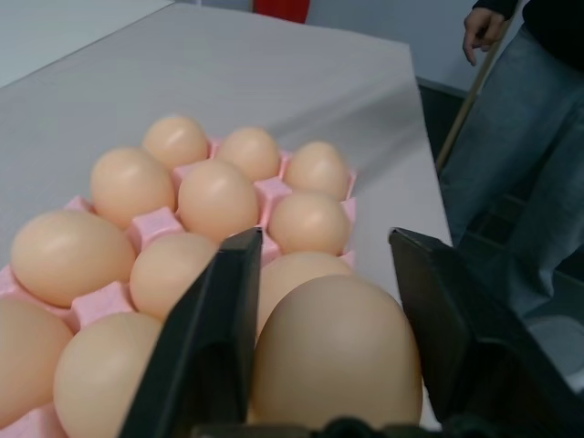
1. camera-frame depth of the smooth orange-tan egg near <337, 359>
72 millimetres
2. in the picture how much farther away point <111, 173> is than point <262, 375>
96 millimetres
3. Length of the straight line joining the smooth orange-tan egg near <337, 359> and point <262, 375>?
17 millimetres
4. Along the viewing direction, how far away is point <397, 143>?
329 millimetres
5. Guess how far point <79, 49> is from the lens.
404 millimetres
